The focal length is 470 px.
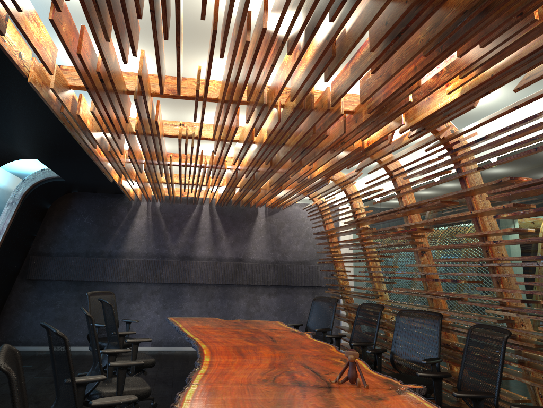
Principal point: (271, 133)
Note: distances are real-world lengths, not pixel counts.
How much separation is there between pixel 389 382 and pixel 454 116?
2.16m

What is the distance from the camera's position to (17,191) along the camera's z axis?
8.04 metres

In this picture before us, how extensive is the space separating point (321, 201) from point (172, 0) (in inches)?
243

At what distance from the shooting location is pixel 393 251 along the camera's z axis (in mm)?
5849

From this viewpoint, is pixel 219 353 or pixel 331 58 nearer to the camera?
pixel 331 58

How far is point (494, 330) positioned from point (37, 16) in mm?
4075

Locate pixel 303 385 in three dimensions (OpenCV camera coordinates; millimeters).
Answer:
(231, 1807, 3343)

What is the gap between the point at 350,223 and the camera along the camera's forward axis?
23.3 feet

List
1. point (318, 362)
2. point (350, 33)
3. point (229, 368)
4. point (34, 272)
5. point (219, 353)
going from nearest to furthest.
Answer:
point (350, 33) < point (229, 368) < point (318, 362) < point (219, 353) < point (34, 272)

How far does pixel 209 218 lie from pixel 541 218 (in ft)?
22.1

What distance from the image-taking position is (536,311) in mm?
3617

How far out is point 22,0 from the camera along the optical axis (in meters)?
2.50

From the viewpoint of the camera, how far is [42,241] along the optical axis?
370 inches

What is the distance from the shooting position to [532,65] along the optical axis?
9.76ft

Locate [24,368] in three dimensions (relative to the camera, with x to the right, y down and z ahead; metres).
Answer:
(-3.89, 3.69, 7.33)

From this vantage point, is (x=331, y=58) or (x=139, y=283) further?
(x=139, y=283)

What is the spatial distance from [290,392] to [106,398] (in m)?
1.18

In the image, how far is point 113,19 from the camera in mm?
2556

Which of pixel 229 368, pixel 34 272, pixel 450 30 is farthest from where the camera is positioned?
pixel 34 272

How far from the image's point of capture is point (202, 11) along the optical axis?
8.14 ft

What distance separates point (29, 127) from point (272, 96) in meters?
2.97

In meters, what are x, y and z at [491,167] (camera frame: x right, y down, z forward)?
(1.91, 0.29, 4.04)
